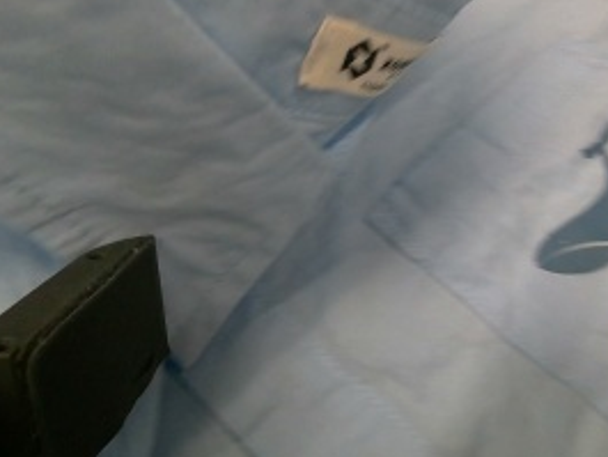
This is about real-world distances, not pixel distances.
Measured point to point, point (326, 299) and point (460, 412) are 0.04 m apart.
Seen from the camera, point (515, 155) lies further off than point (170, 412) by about 0.03 m.
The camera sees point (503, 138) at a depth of 0.14 m.
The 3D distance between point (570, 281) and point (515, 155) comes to 0.04 m.
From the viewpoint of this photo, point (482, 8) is 0.16 m away.
